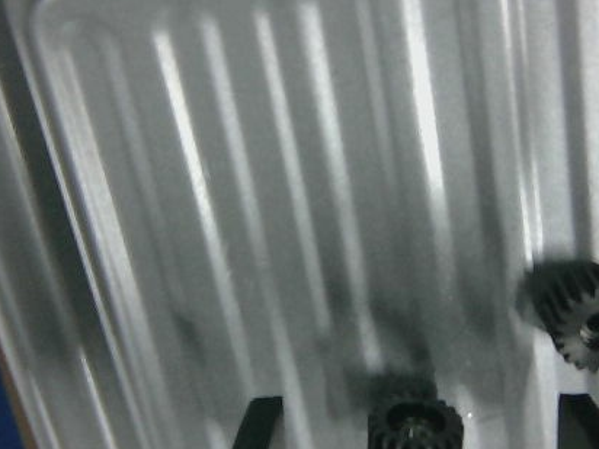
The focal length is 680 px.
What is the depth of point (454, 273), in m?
0.15
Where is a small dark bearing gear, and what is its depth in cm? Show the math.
Location: (416, 432)
Edge pixels: (370, 443), (461, 443)
Size in the image = 461 - 370 = 91 px
Physical size ~ 2.0 cm
Depth = focal length * physical size / size in the image = 680 * 2.0 / 91 = 14.9 cm
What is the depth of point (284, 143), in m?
0.14
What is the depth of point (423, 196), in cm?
14.7
